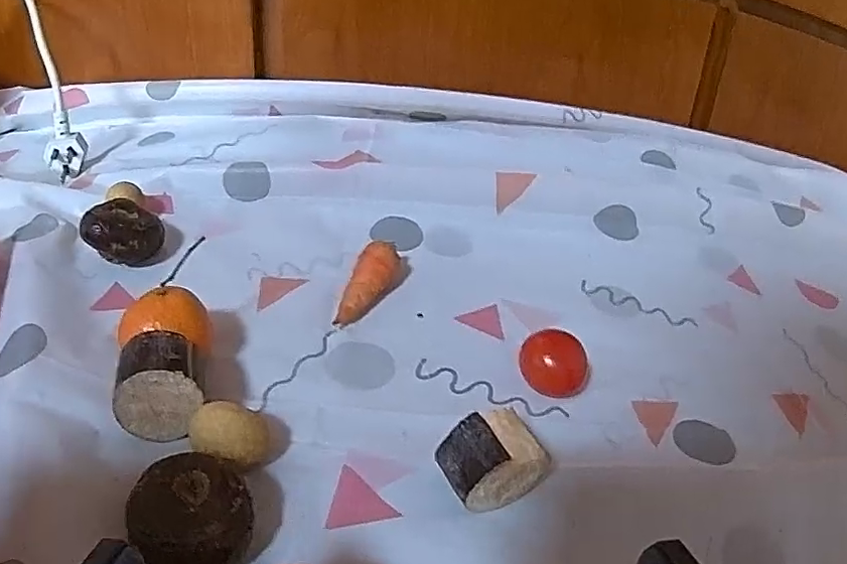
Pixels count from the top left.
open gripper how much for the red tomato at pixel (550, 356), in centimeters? around 3.1 centimeters
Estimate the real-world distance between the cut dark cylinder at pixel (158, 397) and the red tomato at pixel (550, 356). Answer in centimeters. around 16.0 centimeters
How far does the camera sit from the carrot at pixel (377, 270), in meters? around 0.307 meters
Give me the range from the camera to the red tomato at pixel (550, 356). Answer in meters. around 0.259 meters
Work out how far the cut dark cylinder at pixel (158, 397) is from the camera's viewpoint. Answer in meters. around 0.217 meters
